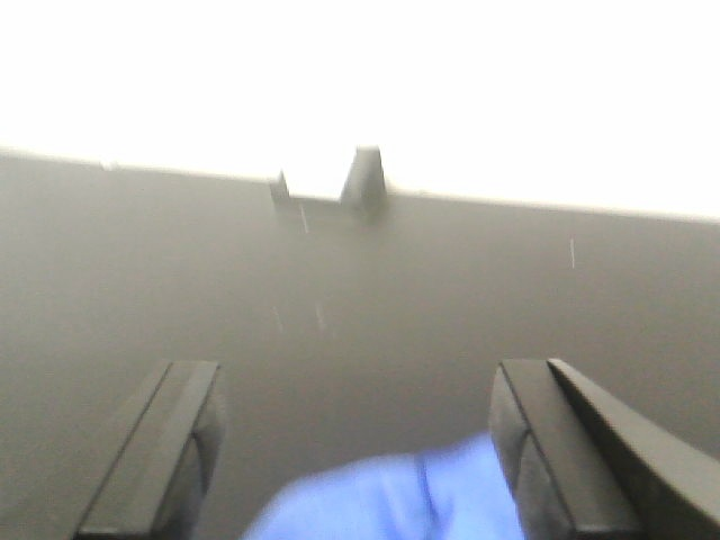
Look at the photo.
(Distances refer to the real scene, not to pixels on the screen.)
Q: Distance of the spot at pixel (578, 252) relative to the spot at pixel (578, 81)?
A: Straight line: 19.5 cm.
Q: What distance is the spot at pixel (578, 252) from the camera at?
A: It's about 62.9 cm away.
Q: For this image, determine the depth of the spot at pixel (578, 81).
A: It's 63.6 cm away.
